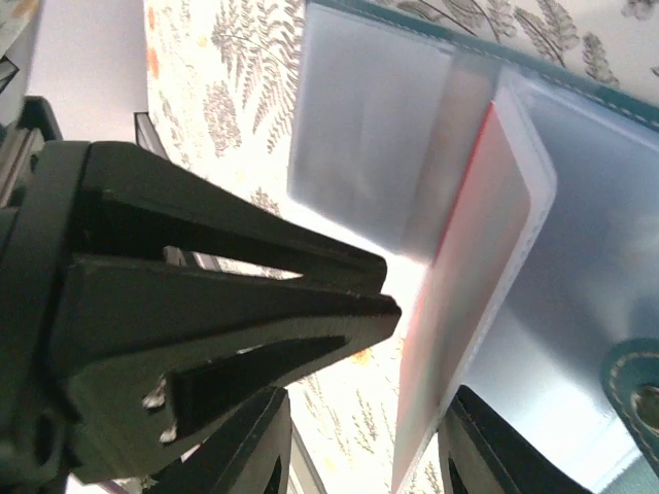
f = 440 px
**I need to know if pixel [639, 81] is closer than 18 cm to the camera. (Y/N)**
Y.

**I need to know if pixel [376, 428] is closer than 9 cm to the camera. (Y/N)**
N.

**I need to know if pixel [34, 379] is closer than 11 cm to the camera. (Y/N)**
Y.

